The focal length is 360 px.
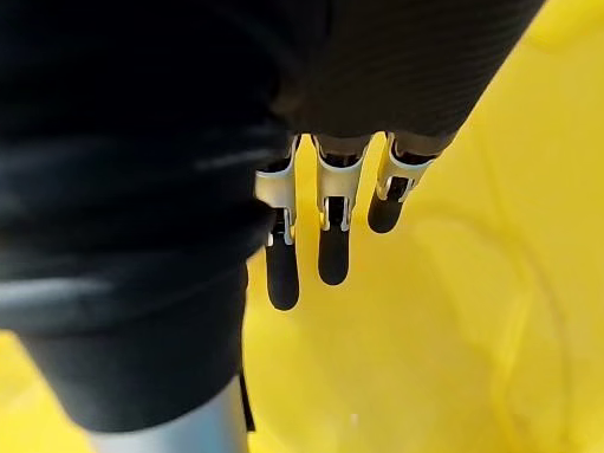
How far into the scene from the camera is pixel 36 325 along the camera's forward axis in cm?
5.2

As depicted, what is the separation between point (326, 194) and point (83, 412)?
10.0cm

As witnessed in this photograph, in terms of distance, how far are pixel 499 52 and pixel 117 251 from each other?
0.242 ft

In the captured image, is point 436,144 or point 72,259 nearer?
point 72,259

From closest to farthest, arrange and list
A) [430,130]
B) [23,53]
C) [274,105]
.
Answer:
1. [23,53]
2. [274,105]
3. [430,130]

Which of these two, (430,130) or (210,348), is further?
(430,130)

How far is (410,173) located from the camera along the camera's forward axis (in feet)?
0.390

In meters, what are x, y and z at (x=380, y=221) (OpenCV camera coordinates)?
(0.033, -0.002, 0.152)

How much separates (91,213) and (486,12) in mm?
66

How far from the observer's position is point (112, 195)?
49 mm

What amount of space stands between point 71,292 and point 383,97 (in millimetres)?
65

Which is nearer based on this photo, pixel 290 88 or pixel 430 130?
pixel 290 88

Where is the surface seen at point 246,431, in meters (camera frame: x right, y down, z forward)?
(-0.013, 0.046, 0.077)

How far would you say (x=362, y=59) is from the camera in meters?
0.064

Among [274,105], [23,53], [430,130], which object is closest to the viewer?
[23,53]

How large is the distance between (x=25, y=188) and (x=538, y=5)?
0.270ft

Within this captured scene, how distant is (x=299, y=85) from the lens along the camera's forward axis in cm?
6.4

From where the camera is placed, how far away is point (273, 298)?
159mm

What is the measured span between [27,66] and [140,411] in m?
0.052

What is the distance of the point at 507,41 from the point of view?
6.5 cm

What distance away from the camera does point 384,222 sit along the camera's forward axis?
15.2 centimetres

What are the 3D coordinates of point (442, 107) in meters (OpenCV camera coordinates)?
(0.030, -0.025, 0.077)

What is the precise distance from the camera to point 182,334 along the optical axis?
5.7 centimetres
